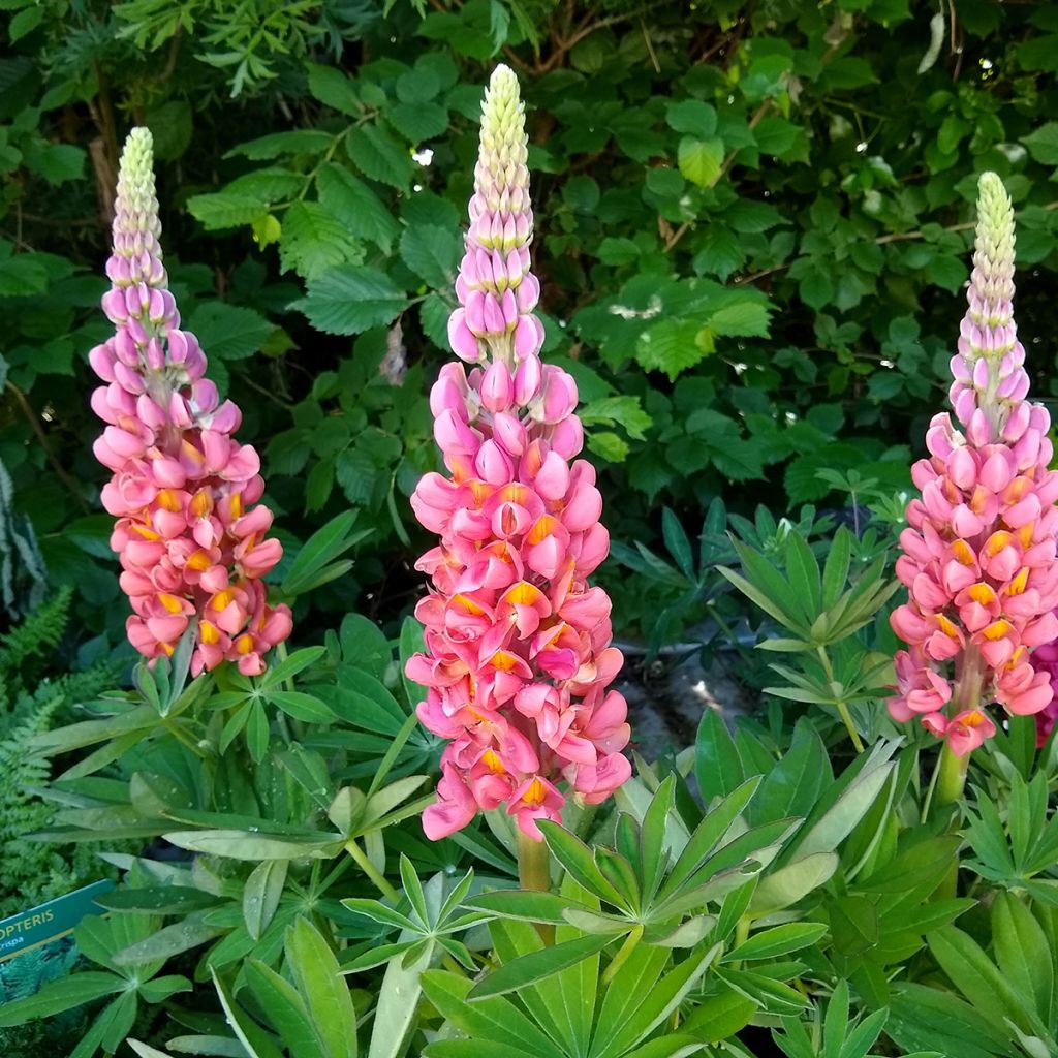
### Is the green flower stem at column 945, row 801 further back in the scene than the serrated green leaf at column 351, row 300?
no

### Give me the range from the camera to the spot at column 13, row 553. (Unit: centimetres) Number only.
86.8

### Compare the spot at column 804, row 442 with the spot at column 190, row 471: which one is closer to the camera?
spot at column 190, row 471

